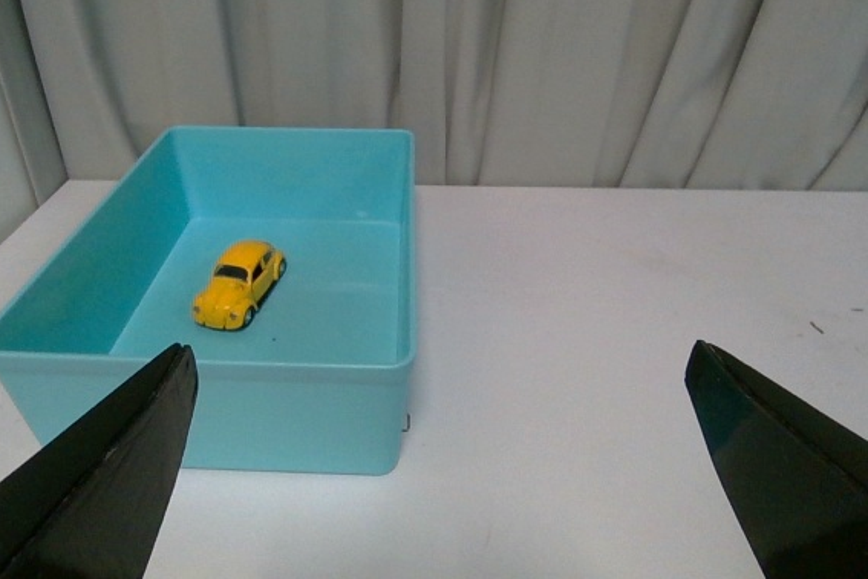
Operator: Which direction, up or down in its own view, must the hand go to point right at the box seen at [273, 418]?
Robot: down
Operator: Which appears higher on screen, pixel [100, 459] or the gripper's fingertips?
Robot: the gripper's fingertips
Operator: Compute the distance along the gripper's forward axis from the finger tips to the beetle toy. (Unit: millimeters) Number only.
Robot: 307
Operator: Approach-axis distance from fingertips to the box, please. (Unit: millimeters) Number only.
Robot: 166
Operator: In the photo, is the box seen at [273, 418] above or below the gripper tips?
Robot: below
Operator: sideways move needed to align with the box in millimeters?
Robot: 68 left
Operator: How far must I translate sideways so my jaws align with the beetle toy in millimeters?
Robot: 116 left
